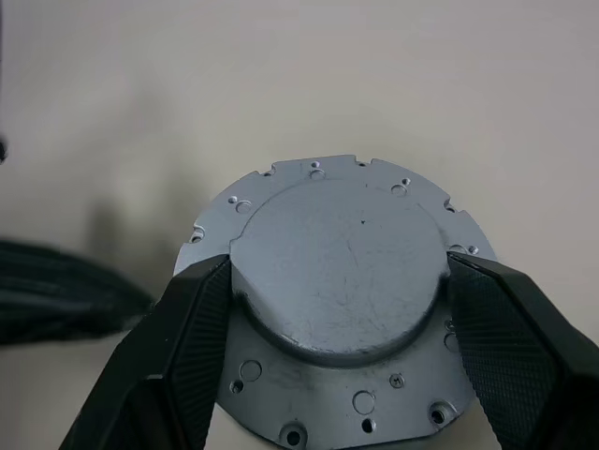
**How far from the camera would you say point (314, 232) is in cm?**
10.1cm.

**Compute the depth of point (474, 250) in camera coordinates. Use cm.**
10.2cm.

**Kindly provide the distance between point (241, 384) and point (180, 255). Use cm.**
4.0cm.

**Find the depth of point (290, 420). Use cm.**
7.8cm.

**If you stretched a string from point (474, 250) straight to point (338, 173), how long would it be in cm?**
4.6cm.

